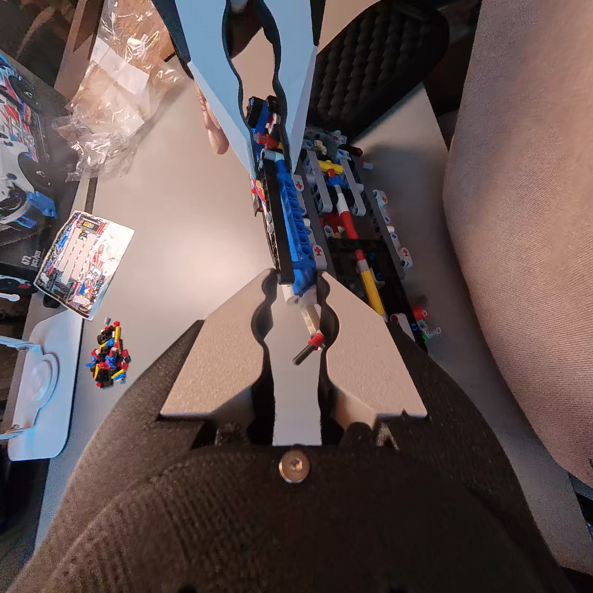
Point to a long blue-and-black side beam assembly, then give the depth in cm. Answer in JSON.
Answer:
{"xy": [292, 224], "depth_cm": 15.0}

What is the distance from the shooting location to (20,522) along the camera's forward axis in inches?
13.92

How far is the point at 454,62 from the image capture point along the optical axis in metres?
0.266

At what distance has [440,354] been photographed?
0.627 ft

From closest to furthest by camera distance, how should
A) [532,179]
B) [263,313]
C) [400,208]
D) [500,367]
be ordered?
[263,313], [532,179], [500,367], [400,208]

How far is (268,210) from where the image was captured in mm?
156

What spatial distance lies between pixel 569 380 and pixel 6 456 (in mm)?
712

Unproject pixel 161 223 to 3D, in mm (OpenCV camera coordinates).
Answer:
(-209, -113, 384)

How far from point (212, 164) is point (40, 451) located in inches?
19.39

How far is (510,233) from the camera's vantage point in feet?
0.463

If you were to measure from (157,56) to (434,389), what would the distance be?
0.608 m

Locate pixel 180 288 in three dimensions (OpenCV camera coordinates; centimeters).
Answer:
(-15.5, -1.0, 33.2)

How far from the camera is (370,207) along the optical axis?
198 millimetres

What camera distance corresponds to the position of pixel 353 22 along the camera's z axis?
0.927 feet

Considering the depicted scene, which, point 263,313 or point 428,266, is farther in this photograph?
point 428,266

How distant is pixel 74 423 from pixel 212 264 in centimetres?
31.0

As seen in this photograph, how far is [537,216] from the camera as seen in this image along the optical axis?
0.412 feet

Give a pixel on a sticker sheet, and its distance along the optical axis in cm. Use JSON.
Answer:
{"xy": [83, 263], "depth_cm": 42.1}

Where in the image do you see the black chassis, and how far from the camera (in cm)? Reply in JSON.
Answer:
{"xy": [362, 256], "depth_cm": 17.0}

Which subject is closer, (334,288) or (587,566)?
(334,288)
